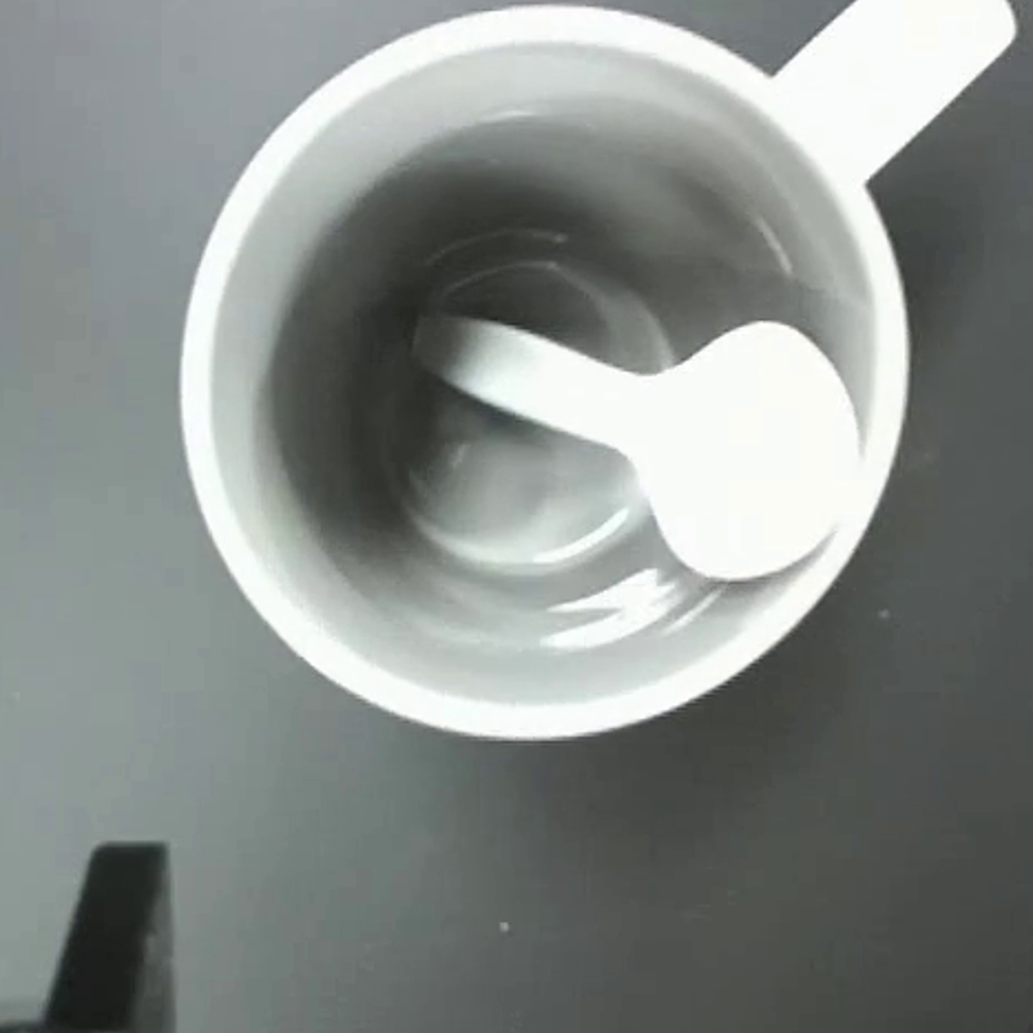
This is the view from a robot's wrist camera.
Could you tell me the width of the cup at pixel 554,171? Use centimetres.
Close to 8.2 centimetres.

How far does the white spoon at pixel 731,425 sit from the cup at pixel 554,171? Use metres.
I'd say 0.059 metres.

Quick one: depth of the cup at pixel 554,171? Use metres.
The depth is 0.239 metres.

